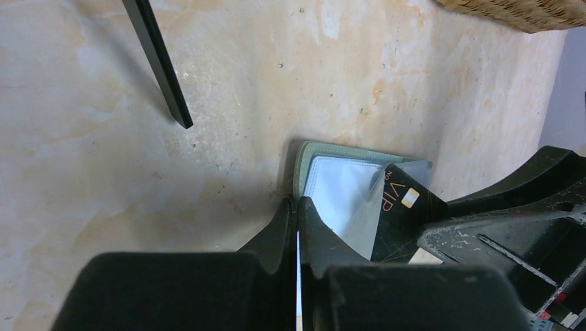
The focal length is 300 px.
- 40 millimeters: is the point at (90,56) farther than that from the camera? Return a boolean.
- true
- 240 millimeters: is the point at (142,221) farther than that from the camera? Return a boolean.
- false
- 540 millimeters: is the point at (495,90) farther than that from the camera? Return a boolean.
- false
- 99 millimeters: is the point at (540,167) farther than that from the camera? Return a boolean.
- true
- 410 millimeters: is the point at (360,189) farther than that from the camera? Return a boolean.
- false
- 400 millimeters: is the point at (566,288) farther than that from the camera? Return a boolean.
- false
